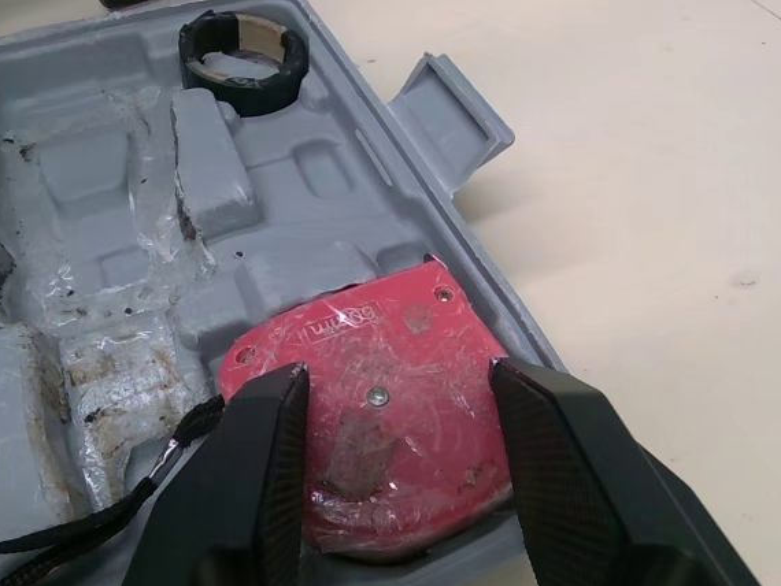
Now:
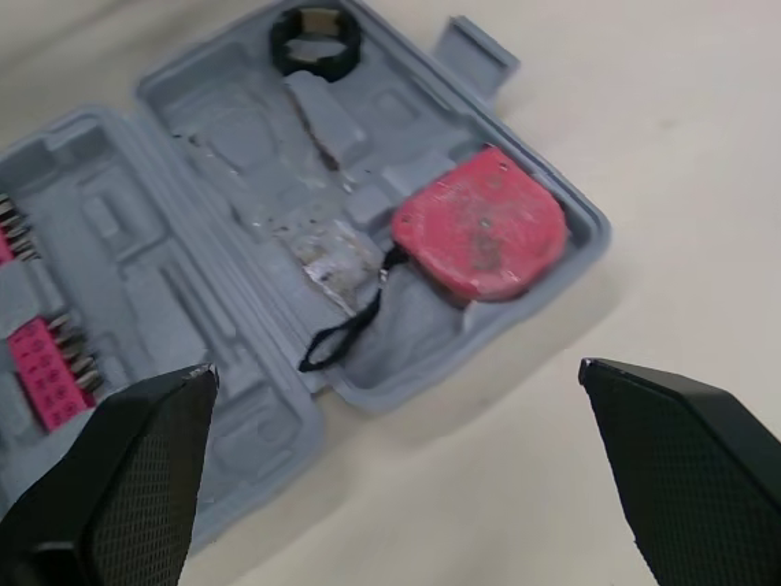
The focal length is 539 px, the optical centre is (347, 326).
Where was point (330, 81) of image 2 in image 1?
[244, 114]
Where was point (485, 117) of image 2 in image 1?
[442, 210]
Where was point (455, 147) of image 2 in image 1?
[391, 246]
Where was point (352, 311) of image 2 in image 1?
[108, 496]
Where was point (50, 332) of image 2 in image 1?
out of view
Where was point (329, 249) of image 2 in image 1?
[122, 368]
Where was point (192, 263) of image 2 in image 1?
out of view
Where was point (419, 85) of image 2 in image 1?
[364, 145]
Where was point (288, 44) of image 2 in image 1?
[206, 55]
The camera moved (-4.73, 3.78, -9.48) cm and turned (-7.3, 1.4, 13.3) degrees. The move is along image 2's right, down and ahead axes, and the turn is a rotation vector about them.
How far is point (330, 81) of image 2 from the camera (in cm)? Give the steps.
In image 1: (244, 114)
Lens distortion: small
Corrected for the turn = (244, 114) rotated by (7.3, -1.4, -13.3) degrees = (167, 63)
Disparity in x = 167 - 330 = -163 px
Pixels from centre = 167 - 347 = -180 px
Depth = (focal length * move right - pixels from centre * move ahead) / disparity = (539 * (-4.73) - (-180) * (-9.48)) / (-163) = (-2549.47 - 1706.4) / (-163) = -4255.87 / (-163) = 26.1 cm
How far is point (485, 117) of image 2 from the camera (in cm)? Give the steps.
In image 1: (442, 210)
Lens distortion: small
Corrected for the turn = (442, 210) rotated by (7.3, -1.4, -13.3) degrees = (394, 119)
Disparity in x = 394 - 485 = -91 px
Pixels from centre = 394 - 347 = 47 px
Depth = (focal length * move right - pixels from centre * move ahead) / disparity = (539 * (-4.73) - 47 * (-9.48)) / (-91) = (-2549.47 - (-445.56)) / (-91) = -2103.91 / (-91) = 23.1 cm
